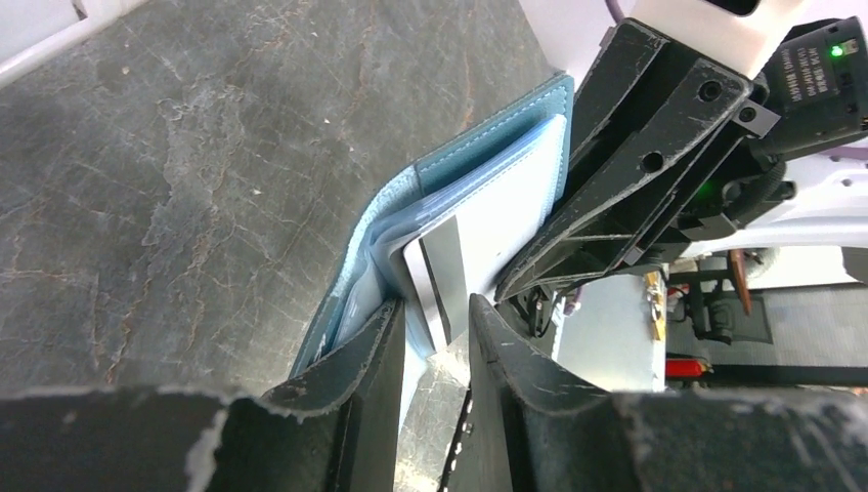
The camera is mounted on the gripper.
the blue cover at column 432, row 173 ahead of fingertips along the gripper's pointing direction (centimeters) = 1.2
